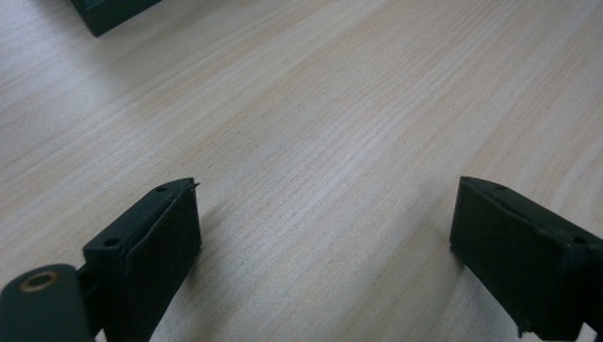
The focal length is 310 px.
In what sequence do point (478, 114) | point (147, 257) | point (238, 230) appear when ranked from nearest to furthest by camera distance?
point (147, 257) < point (238, 230) < point (478, 114)

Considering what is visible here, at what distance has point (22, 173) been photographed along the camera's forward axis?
4.50 inches

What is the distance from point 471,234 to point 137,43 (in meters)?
0.161

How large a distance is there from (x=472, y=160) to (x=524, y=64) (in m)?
0.065

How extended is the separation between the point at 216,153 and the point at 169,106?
0.107 feet

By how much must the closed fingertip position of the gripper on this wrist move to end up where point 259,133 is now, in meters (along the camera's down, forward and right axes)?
(-0.023, 0.011, -0.026)

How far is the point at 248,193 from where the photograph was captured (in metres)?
0.112

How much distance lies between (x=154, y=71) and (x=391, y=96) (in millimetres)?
107

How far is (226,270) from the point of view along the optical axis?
3.90 inches

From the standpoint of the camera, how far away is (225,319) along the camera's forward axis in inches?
3.63

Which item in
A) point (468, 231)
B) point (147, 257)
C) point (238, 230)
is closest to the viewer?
point (147, 257)

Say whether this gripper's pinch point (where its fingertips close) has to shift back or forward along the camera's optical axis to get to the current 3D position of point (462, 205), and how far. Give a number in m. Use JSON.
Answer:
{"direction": "back", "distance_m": 0.027}

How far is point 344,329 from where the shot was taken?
0.092 metres

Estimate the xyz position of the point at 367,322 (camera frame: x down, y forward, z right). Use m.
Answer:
(0.046, 0.093, 0.020)

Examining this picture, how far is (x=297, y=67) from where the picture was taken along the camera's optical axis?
0.465ft

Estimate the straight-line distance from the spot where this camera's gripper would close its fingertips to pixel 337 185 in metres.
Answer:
0.004

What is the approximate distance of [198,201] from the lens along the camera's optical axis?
108mm

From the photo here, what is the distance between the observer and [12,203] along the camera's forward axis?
10.9 cm

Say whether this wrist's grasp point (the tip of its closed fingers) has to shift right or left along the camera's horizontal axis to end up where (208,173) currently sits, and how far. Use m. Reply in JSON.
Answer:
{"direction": "left", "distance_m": 0.044}

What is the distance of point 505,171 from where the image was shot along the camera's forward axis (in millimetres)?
118

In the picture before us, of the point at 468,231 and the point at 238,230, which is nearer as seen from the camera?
the point at 468,231

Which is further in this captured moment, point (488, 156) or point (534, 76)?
point (534, 76)

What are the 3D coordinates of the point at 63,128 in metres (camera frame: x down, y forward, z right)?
(-0.017, 0.124, -0.096)

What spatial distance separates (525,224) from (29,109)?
0.582 ft

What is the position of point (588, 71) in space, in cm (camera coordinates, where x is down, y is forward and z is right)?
(-4.6, 14.4, 13.4)

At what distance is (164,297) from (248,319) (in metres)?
0.033

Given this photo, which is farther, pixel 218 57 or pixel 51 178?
pixel 218 57
